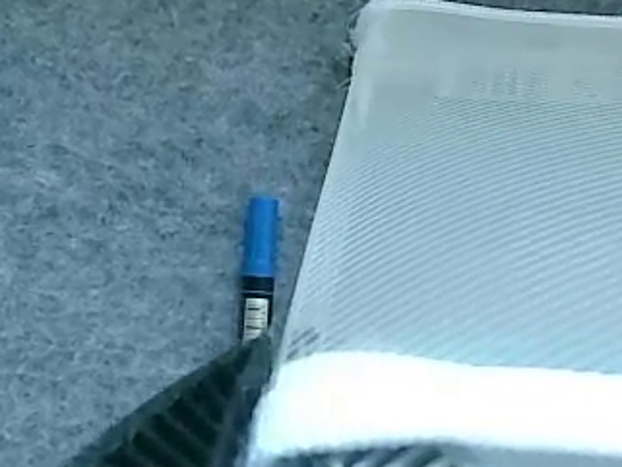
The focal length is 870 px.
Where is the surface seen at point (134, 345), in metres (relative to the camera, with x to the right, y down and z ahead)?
(-0.057, 0.036, 0.280)

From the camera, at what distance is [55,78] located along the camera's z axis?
0.290 metres

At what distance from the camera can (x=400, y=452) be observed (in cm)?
10.0

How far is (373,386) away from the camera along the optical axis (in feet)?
0.337

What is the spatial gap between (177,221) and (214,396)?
17.5cm

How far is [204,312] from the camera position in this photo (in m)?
0.282

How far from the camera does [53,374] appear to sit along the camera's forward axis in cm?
27.9

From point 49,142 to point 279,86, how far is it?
7.8 centimetres

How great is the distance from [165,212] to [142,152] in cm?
2.2

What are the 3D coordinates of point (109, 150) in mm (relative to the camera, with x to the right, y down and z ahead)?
(-67, -28, 288)

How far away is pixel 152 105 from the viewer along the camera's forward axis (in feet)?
0.951

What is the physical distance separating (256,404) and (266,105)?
0.616 ft

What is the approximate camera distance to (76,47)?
0.955 ft

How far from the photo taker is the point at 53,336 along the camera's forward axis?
0.919ft

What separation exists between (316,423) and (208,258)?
0.186m

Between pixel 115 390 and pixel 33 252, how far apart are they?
0.170 ft

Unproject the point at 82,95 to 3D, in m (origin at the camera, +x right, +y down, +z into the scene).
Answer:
(-0.076, -0.046, 0.289)

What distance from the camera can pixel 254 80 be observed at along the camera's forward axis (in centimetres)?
29.2
